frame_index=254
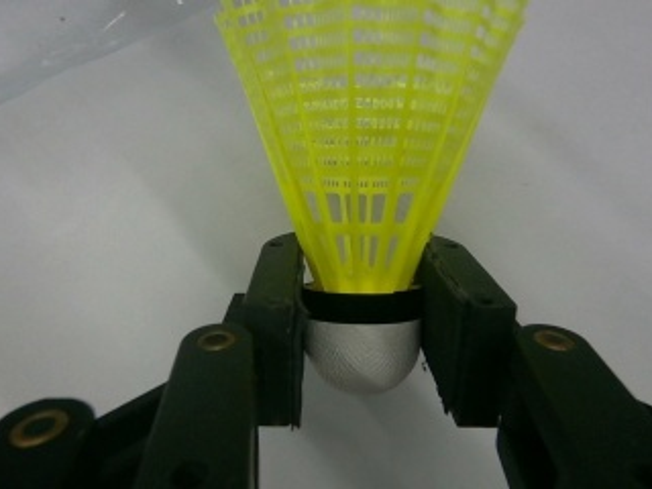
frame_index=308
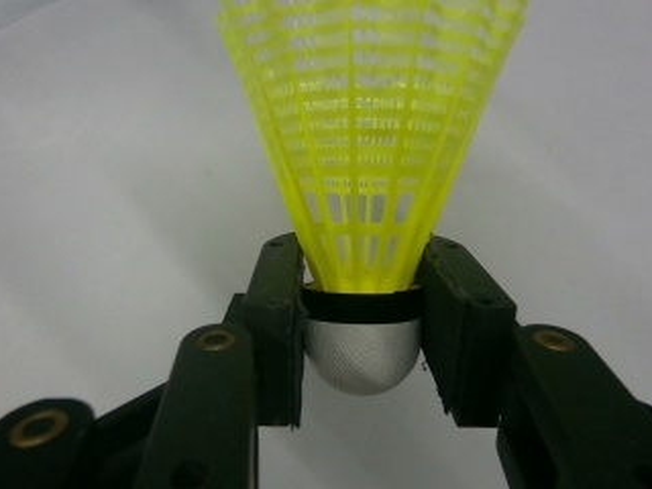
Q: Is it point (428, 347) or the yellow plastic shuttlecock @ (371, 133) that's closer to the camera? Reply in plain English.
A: Of the yellow plastic shuttlecock @ (371, 133) and point (428, 347), the one nearer the lens is the yellow plastic shuttlecock @ (371, 133).
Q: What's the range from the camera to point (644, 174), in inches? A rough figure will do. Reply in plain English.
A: The distance from the camera to point (644, 174) comes out to 7in.
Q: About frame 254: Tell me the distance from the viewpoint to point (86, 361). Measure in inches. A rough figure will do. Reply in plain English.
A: The z-distance from the camera to point (86, 361) is 5in.
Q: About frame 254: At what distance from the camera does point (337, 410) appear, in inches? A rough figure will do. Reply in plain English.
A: The depth of point (337, 410) is 5in.
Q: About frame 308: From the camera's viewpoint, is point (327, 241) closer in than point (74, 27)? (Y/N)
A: Y
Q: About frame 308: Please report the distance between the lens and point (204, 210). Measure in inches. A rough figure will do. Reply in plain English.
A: Point (204, 210) has a depth from the camera of 6in.
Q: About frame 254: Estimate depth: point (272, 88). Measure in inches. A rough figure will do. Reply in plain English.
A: Point (272, 88) lies at roughly 3in from the camera.
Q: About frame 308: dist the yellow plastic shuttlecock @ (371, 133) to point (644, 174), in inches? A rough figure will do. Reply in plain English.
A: Measured in 3D, the distance from the yellow plastic shuttlecock @ (371, 133) to point (644, 174) is 6in.
